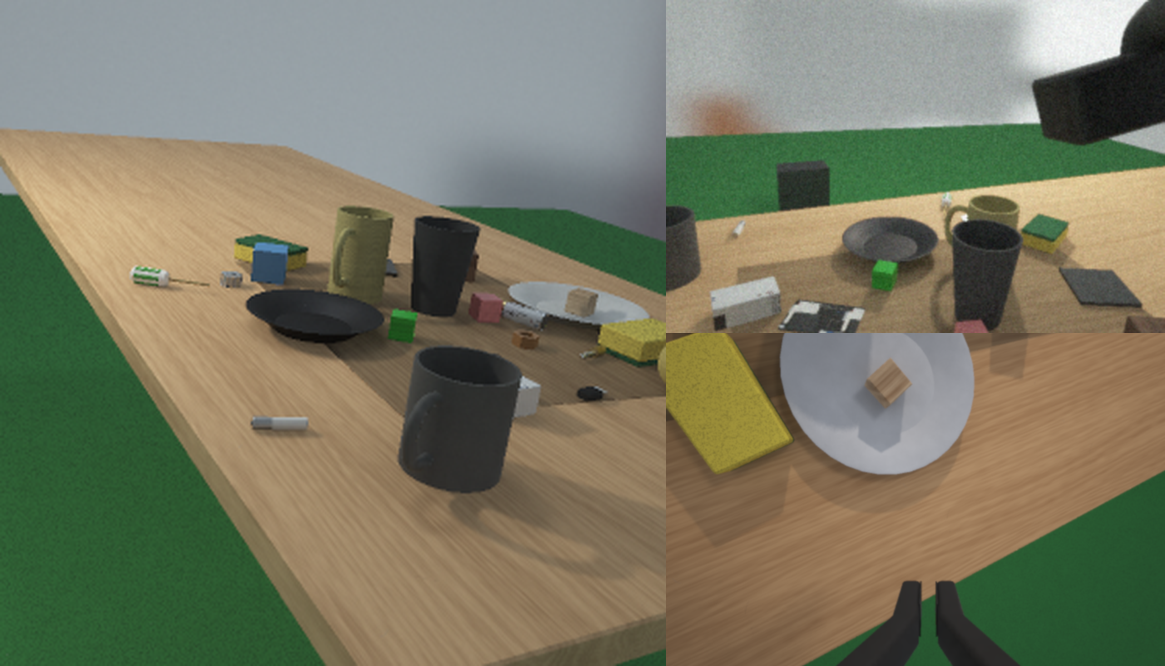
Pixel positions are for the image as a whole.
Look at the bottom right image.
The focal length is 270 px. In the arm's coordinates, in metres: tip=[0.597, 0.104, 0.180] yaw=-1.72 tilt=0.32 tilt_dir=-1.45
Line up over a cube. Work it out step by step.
Cube: pixel (887, 383)
Going straight down, the gripper lands at: (881, 516)
Offset right in the picture ≈ 0.004 m
Offset up in the picture ≈ 0.128 m
Picture right, in the arm's axes = (cos(yaw), sin(yaw)) = (cos(-1.72), sin(-1.72)) = (-0.149, -0.989)
Picture up, in the arm's axes = (-sin(yaw), cos(yaw)) = (0.989, -0.149)
Move = offset right * picture right + offset up * picture up = 0.004 * (-0.149, -0.989) + 0.128 * (0.989, -0.149) = (0.126, -0.023) m
Target = tip + move = (0.597, 0.104) + (0.126, -0.023) = (0.723, 0.081) m
Distance to move = sqrt(0.126^2 + (-0.023)^2) = 0.128 m
Lined up before moving (within 0.02 m)? 0.128 >= 0.02, so no
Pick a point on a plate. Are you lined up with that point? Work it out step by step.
Plate: pixel (856, 346)
Going straight down, the gripper lands at: (881, 516)
Offset right in the picture ≈ -0.019 m
Offset up in the picture ≈ 0.165 m
Picture right, in the arm's axes = (cos(yaw), sin(yaw)) = (cos(-1.72), sin(-1.72)) = (-0.149, -0.989)
Picture up, in the arm's axes = (-sin(yaw), cos(yaw)) = (0.989, -0.149)
Move = offset right * picture right + offset up * picture up = -0.019 * (-0.149, -0.989) + 0.165 * (0.989, -0.149) = (0.166, -0.006) m
Target = tip + move = (0.597, 0.104) + (0.166, -0.006) = (0.763, 0.098) m
Distance to move = sqrt(0.166^2 + (-0.006)^2) = 0.166 m
Lined up (within 0.02 m)? 0.166 >= 0.02, so no
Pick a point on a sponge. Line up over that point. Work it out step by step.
Sponge: pixel (721, 401)
Going straight down, the gripper lands at: (881, 516)
Offset right in the picture ≈ -0.121 m
Offset up in the picture ≈ 0.107 m
Picture right, in the arm's axes = (cos(yaw), sin(yaw)) = (cos(-1.72), sin(-1.72)) = (-0.149, -0.989)
Picture up, in the arm's axes = (-sin(yaw), cos(yaw)) = (0.989, -0.149)
Move = offset right * picture right + offset up * picture up = -0.121 * (-0.149, -0.989) + 0.107 * (0.989, -0.149) = (0.124, 0.104) m
Target = tip + move = (0.597, 0.104) + (0.124, 0.104) = (0.721, 0.208) m
Distance to move = sqrt(0.124^2 + 0.104^2) = 0.162 m
Lined up before moving (within 0.02 m)? 0.162 >= 0.02, so no
